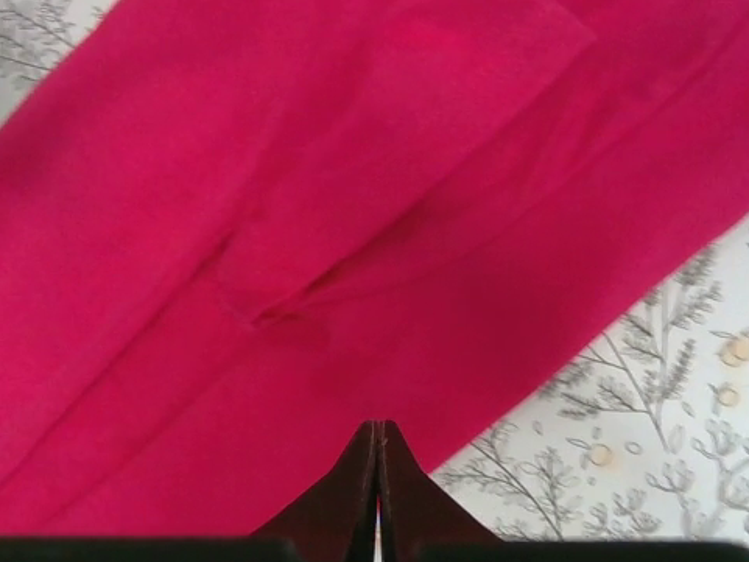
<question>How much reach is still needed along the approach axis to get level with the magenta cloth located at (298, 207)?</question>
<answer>11.6 centimeters from the fingertips.</answer>
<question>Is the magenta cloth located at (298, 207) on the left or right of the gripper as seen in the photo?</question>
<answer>For the magenta cloth located at (298, 207), it's left.</answer>
